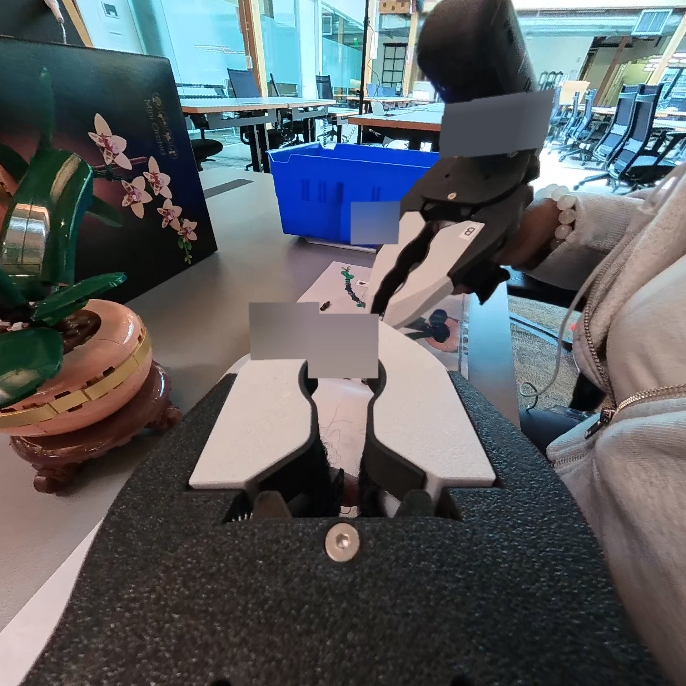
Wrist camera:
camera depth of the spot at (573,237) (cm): 22
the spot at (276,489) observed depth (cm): 7
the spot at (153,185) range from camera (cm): 29
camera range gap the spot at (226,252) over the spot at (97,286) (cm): 27
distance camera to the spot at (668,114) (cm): 348
